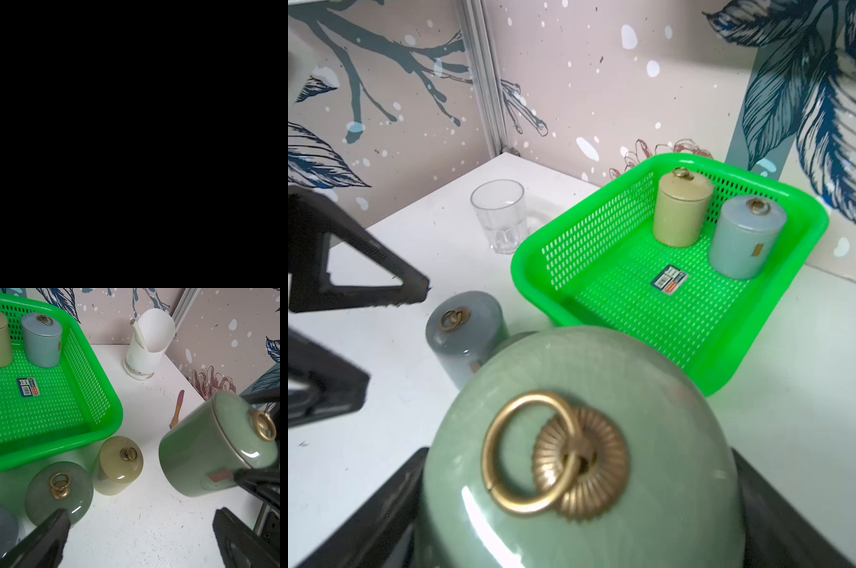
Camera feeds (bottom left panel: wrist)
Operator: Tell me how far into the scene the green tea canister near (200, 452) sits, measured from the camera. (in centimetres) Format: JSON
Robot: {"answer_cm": 13.1}
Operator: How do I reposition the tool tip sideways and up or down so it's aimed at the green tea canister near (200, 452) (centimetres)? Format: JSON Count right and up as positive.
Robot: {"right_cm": 4.8, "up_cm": 1.0}
